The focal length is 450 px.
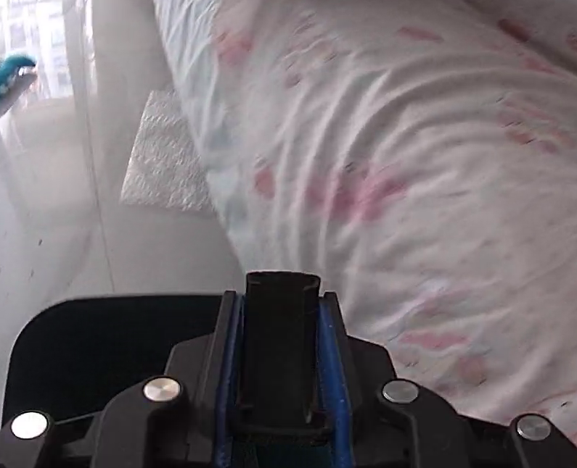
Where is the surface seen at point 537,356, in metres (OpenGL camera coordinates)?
(0.105, -0.054, -0.163)

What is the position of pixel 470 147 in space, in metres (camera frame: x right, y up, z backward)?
(0.094, 0.043, -0.212)

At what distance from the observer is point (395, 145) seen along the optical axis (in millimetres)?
233

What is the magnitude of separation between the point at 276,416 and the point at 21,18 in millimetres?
1240

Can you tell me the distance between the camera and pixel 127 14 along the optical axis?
1003mm

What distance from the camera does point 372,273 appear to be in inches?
9.39

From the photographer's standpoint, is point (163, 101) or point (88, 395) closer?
point (88, 395)

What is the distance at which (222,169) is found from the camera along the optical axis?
1.403 feet

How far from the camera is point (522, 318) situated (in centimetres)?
17.1

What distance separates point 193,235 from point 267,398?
0.58m

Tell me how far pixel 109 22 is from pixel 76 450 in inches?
44.98

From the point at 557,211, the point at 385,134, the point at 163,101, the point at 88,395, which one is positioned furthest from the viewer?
the point at 163,101

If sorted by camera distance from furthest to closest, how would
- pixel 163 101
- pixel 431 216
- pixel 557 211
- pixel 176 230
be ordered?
1. pixel 163 101
2. pixel 176 230
3. pixel 431 216
4. pixel 557 211

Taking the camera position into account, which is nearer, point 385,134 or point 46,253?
point 385,134

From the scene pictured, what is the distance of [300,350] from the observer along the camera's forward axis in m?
0.10

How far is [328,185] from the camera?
264 millimetres

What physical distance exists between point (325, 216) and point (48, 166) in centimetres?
60.6

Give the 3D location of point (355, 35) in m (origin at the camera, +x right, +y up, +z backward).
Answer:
(0.044, 0.128, -0.266)

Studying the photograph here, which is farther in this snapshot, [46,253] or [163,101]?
[163,101]

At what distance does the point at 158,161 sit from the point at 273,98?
47.2cm

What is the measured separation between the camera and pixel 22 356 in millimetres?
249

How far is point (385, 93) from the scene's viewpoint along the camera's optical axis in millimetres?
241

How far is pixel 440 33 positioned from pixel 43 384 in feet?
1.20
